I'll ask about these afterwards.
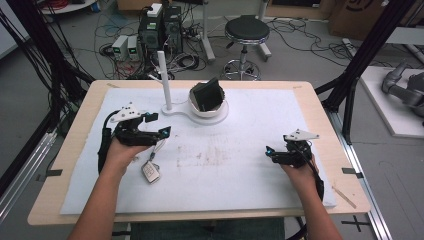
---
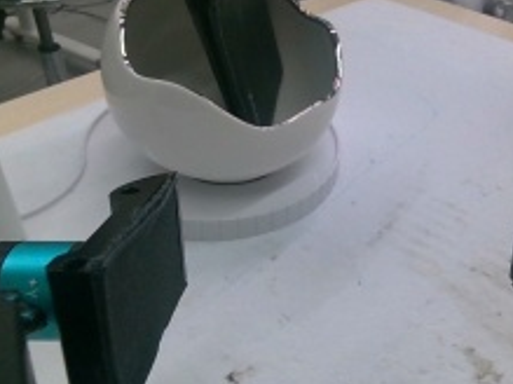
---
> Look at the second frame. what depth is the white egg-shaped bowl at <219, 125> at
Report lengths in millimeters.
From where the picture was taken, the white egg-shaped bowl at <219, 125> is about 248 millimeters away.
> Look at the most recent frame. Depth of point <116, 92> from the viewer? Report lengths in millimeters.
Seen from the camera, point <116, 92> lies at a depth of 266 millimeters.
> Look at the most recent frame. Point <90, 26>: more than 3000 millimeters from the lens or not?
No.
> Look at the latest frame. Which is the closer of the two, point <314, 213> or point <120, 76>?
Checking point <314, 213> against point <120, 76>, the one with less depth is point <120, 76>.
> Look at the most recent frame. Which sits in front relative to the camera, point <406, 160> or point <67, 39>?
Of point <406, 160> and point <67, 39>, the lower depth value goes to point <406, 160>.
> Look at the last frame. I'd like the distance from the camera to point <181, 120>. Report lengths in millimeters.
The distance between the camera and point <181, 120> comes out to 250 millimeters.
